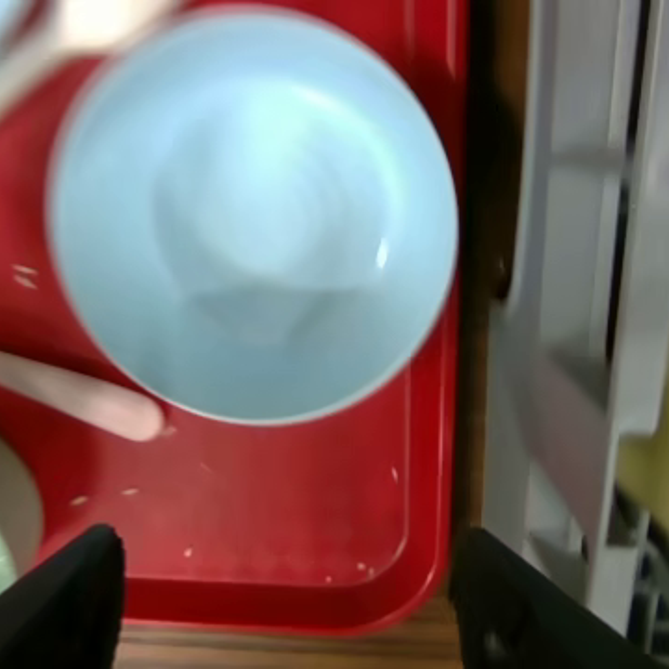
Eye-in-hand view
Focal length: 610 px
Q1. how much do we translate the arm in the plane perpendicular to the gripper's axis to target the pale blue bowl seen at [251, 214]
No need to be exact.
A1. 1 centimeter to the left and 2 centimeters up in the gripper's own frame.

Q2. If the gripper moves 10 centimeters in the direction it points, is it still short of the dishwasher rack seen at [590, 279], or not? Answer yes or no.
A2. No

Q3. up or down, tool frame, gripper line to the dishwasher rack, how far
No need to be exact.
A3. A correction of 2 centimeters up.

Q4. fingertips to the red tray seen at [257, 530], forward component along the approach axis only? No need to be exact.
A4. Roughly 13 centimeters.

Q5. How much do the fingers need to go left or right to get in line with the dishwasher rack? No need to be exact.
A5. Roughly 8 centimeters to the right for the dishwasher rack.

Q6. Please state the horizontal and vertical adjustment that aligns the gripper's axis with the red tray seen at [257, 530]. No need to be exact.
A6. The alignment correction needed for the red tray seen at [257, 530] in the gripper's frame is 1 centimeter to the left and 12 centimeters down.

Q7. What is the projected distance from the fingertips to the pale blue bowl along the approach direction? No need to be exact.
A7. That'd be 14 centimeters.

